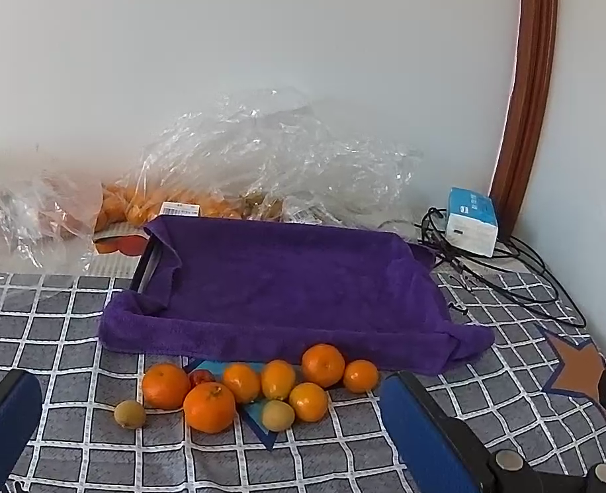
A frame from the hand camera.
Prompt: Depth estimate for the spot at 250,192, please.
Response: 60.4 cm.

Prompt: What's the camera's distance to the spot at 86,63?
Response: 50.8 cm.

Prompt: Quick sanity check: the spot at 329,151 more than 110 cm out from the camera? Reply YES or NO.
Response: NO.

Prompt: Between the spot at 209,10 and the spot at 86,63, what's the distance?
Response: 20.4 cm.

